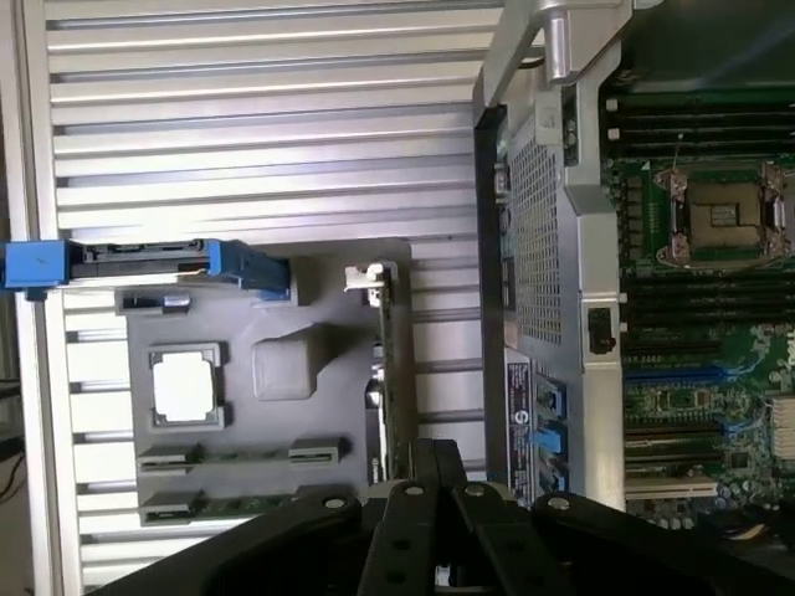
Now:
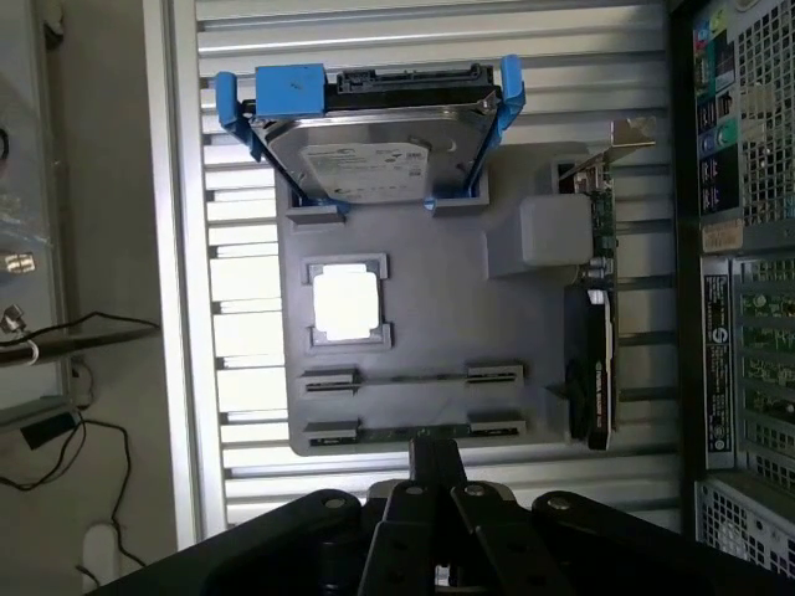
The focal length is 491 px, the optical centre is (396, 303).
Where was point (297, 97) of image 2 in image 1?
[42, 269]
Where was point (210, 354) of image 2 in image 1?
[68, 430]
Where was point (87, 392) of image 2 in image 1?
hidden
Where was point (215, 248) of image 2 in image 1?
[74, 333]
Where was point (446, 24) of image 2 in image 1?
[282, 128]
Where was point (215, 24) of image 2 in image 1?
[71, 127]
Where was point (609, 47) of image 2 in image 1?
[433, 150]
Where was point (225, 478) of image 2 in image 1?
[81, 544]
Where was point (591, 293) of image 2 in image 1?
[372, 396]
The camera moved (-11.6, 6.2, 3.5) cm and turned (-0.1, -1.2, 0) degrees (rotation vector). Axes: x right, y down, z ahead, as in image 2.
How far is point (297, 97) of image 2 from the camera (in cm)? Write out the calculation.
Match in image 1: (42, 269)
Lens distortion: small
With the camera's turn undone = (42, 269) rotated by (0.1, 1.2, 0) degrees = (57, 269)
Shift in x = 57 − 297 = -240 px
Pixels from centre = 57 − 396 = -339 px
Depth = (focal length × move right − pixels from centre × move ahead) / shift = (491 × (-11.6) − (-339) × 3.5) / (-240) = (-5695.6 − (-1186.5)) / (-240) = -4509.1 / (-240) = 18.8 cm
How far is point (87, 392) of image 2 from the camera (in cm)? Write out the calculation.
Match in image 1: hidden, so can't triangulate
Estimated depth ≈ 123.1 cm
